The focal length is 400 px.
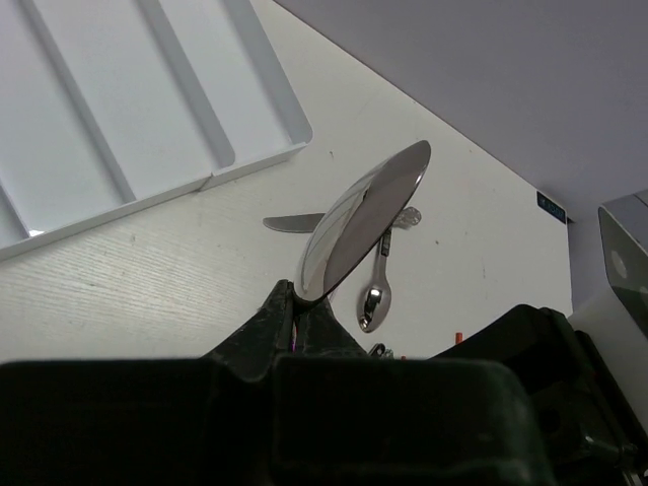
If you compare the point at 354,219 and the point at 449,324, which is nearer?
the point at 354,219

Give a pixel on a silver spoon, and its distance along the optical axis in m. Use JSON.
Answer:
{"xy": [365, 211], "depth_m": 0.106}

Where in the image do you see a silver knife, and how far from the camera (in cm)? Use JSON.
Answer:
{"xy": [292, 221], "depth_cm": 44.8}

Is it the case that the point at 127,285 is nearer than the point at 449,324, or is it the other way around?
the point at 127,285

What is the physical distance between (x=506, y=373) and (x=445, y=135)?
0.671 meters

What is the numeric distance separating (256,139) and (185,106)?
0.081m

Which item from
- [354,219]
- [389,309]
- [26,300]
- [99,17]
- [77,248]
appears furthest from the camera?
[389,309]

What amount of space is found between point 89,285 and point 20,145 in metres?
0.124

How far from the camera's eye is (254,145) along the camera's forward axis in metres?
0.439

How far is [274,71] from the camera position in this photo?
0.445 m

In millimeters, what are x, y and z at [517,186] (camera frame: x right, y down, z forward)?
(363, -106, 749)

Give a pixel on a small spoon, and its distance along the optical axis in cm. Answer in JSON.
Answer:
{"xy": [373, 296], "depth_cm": 48.4}

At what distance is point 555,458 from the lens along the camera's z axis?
0.115 metres

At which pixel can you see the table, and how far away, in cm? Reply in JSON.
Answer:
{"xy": [152, 284], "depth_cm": 35.2}

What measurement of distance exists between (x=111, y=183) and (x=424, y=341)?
0.409 m

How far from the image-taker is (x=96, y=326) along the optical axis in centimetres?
32.0

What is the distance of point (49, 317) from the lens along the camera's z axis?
304 millimetres

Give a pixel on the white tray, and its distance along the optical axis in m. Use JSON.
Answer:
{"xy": [183, 91], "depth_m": 0.402}

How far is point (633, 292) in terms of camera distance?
0.419ft

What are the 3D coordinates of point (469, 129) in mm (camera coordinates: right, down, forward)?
(244, -191, 673)

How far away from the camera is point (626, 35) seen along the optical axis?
48.4 centimetres

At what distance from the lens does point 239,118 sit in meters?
0.436
